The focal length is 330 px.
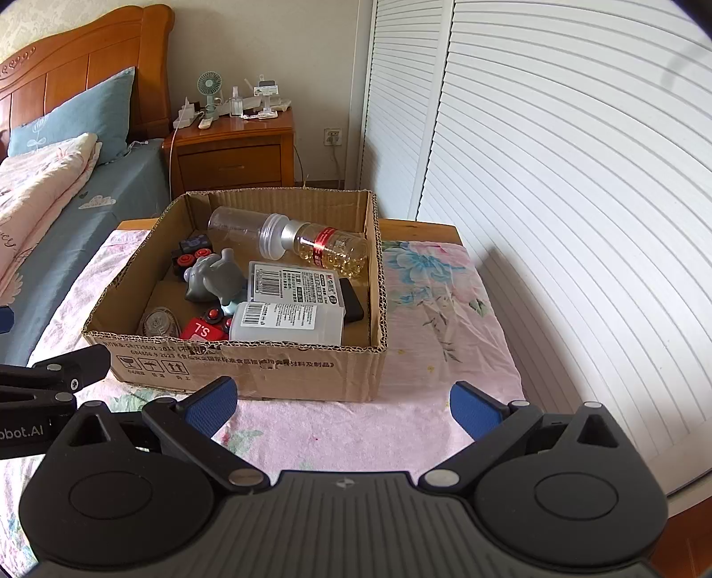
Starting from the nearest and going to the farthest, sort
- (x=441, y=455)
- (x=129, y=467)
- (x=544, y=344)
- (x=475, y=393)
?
(x=129, y=467) → (x=475, y=393) → (x=441, y=455) → (x=544, y=344)

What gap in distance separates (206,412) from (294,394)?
165 mm

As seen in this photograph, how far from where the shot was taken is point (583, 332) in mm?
342

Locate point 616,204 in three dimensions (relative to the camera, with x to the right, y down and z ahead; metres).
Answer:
(0.305, -0.113, 0.265)

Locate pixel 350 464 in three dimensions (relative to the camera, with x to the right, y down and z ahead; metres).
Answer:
(0.005, 0.126, 0.241)

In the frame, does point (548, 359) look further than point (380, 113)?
No

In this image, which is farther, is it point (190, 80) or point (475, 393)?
point (190, 80)

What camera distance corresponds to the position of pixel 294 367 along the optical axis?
233mm

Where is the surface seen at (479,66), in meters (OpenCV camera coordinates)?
(0.245, -0.433, 0.447)

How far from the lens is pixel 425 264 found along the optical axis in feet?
1.349

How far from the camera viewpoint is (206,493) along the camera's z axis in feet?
0.162

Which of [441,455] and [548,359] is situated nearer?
[441,455]

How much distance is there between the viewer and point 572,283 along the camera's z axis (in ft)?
1.175

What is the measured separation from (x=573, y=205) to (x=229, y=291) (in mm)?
414

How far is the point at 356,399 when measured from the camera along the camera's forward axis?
268 millimetres

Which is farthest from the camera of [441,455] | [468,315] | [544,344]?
[544,344]

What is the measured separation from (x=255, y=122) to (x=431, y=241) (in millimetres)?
937

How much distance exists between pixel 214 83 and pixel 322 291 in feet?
3.900

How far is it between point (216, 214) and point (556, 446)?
38.8 centimetres

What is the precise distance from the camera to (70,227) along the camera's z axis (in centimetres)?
61.8

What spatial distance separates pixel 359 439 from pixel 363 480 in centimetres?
21.4

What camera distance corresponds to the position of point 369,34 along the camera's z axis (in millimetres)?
1051

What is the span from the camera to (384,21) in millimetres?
890
